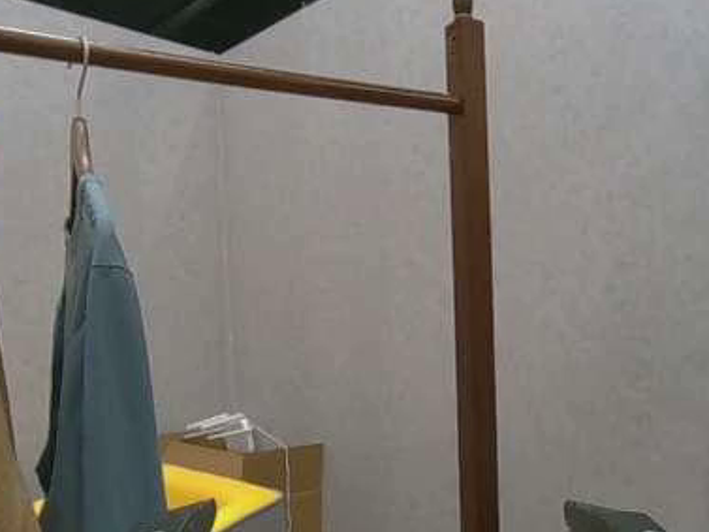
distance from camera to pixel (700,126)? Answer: The distance between the lens and pixel (700,126) is 4.9ft.
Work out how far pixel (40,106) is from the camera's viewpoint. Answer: In camera coordinates, pixel (40,106) has a depth of 7.8ft.
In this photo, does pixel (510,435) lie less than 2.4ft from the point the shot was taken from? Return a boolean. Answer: false
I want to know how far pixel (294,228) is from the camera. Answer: Looking through the camera, pixel (294,228) is about 8.1ft away.
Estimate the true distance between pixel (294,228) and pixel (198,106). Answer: From pixel (294,228) to pixel (198,106) it is 2.2ft.
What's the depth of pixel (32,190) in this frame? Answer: Looking through the camera, pixel (32,190) is about 7.6ft away.
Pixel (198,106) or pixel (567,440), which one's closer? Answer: In the comparison between pixel (567,440) and pixel (198,106), the closer to the camera is pixel (567,440).
